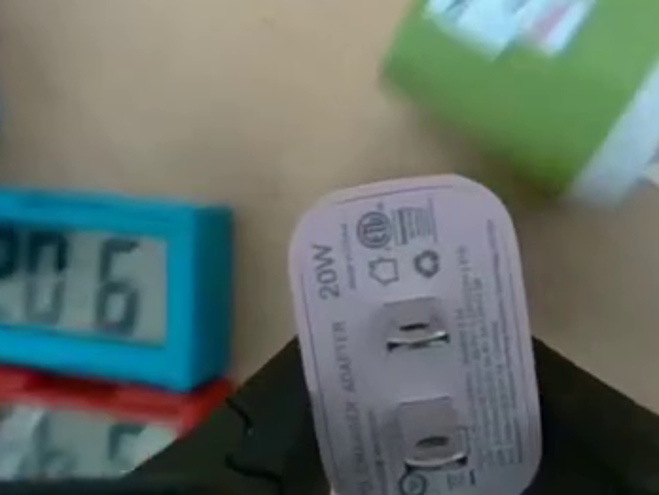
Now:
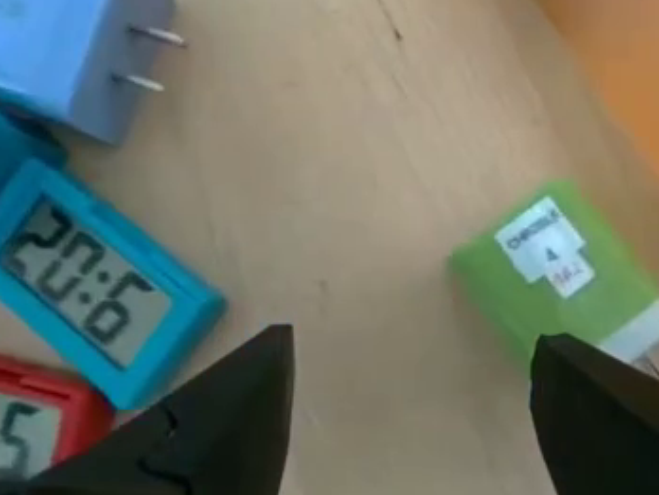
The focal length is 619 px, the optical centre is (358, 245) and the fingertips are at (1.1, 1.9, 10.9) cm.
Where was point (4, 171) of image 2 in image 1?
out of view
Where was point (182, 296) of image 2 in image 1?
[169, 227]
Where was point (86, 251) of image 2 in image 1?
[49, 250]
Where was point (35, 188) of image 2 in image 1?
out of view
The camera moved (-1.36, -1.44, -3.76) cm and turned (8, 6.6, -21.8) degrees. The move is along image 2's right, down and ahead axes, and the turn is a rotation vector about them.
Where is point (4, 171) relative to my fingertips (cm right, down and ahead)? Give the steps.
In image 1: out of view, so can't triangulate
Depth by eye ≈ 15.0 cm
Right of the camera = (x − centre x) × depth ÷ focal length = (4 − 358) × 15.0 ÷ 619 = -8.6 cm
Down from the camera = (y − centre y) × depth ÷ focal length = (171 − 245) × 15.0 ÷ 619 = -1.8 cm
From the fingertips = (right, down, depth) − fingertips = (-8.6, -1.8, 15.0) − (1.1, 1.9, 10.9) = (-9.7, -3.7, 4.1) cm
Would closing now pinch that exact spot? no
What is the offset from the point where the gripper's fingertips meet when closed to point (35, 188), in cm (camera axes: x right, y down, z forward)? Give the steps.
In image 1: out of view, so can't triangulate
Depth by eye ≈ 15.2 cm
Right of the camera = (x − centre x) × depth ÷ focal length = (35 − 358) × 15.2 ÷ 619 = -7.9 cm
Down from the camera = (y − centre y) × depth ÷ focal length = (188 − 245) × 15.2 ÷ 619 = -1.4 cm
From the fingertips = (right, down, depth) − fingertips = (-7.9, -1.4, 15.2) − (1.1, 1.9, 10.9) = (-9.0, -3.3, 4.3) cm
Would closing now pinch that exact spot? no
